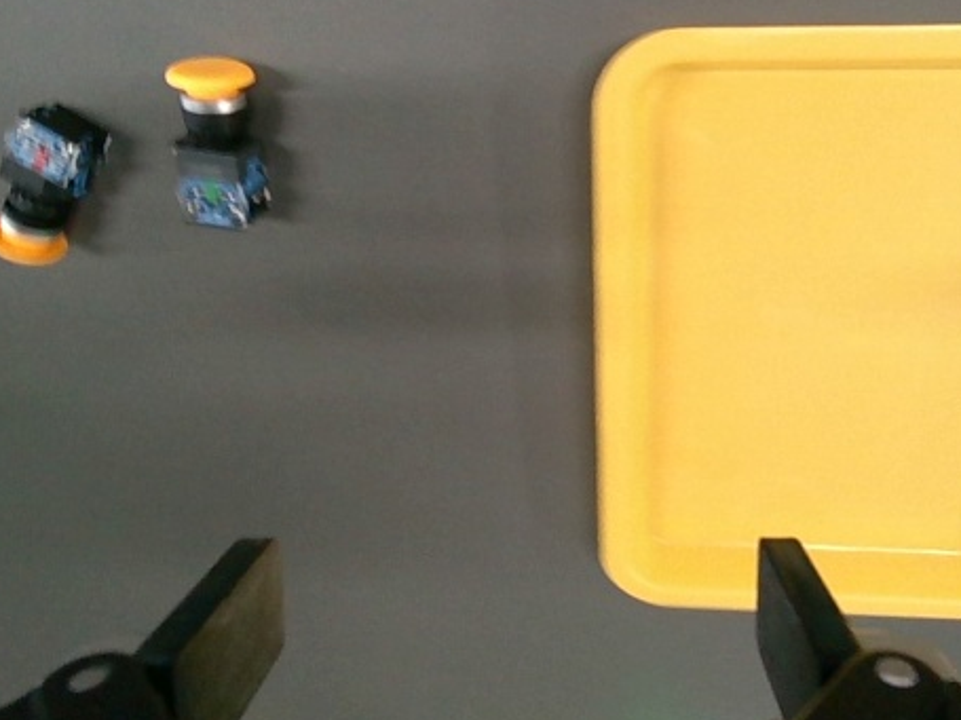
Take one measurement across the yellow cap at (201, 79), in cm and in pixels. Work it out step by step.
Actual size ≈ 3.9 cm
Edges: (165, 79), (254, 79)
Size in pixels = 254 - 165 = 89 px
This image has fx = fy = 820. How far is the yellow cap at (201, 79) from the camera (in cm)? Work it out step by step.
Distance = focal length × actual size / size in pixels = 820 × 3.9 / 89 = 35.9 cm
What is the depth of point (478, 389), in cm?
46.8
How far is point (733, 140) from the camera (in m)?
0.389
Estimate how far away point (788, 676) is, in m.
0.127
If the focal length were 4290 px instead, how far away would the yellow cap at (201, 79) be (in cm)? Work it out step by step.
Distance = focal length × actual size / size in pixels = 4290 × 3.9 / 89 = 188.0 cm
